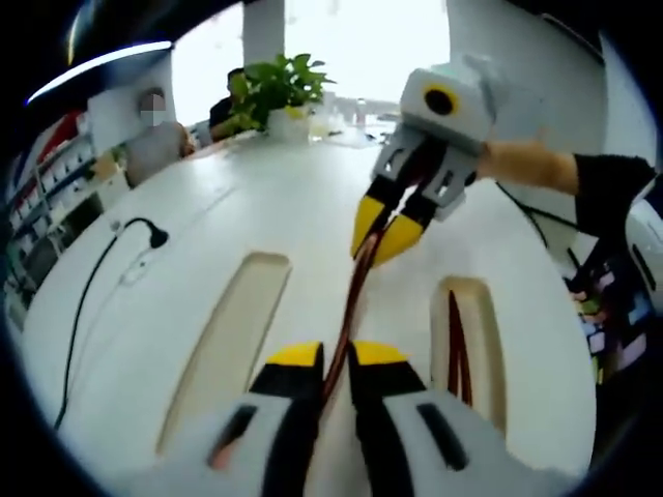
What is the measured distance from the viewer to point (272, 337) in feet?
0.507

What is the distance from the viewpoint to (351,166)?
46.1 centimetres

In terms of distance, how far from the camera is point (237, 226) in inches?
11.00

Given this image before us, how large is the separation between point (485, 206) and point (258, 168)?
502 millimetres

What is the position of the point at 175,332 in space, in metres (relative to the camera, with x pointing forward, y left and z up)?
(0.147, 0.151, -0.082)

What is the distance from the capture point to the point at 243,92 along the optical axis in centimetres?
64.5

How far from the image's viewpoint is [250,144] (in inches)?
29.90

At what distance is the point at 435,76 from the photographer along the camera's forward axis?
0.104m

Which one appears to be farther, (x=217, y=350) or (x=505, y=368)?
(x=217, y=350)

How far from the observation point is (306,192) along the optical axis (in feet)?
1.164

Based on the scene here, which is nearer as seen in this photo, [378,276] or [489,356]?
[489,356]

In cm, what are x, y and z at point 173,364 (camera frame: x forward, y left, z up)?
(12.2, 13.9, -10.1)

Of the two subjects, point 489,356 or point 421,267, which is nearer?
point 489,356

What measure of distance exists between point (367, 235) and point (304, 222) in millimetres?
142

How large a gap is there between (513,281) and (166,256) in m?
0.440

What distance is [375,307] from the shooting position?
17.7cm

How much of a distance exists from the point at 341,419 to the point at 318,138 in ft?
2.636

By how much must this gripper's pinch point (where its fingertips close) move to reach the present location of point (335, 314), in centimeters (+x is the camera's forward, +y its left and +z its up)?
(4.8, 0.0, -0.7)

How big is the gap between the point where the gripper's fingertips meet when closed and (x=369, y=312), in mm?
57

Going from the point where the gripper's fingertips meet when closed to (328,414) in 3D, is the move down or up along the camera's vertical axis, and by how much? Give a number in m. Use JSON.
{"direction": "down", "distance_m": 0.059}

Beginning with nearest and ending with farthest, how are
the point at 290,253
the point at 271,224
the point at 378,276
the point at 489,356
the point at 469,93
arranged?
1. the point at 469,93
2. the point at 489,356
3. the point at 378,276
4. the point at 290,253
5. the point at 271,224

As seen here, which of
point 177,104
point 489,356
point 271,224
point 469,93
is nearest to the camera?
point 469,93

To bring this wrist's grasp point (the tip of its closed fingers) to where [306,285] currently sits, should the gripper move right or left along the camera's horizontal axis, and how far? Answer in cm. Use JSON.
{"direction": "left", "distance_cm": 2.7}

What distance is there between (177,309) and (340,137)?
2.491 feet

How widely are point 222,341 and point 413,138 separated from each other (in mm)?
235

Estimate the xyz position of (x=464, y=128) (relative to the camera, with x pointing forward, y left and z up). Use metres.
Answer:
(0.123, -0.093, 0.086)

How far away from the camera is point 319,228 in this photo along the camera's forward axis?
27.0 centimetres
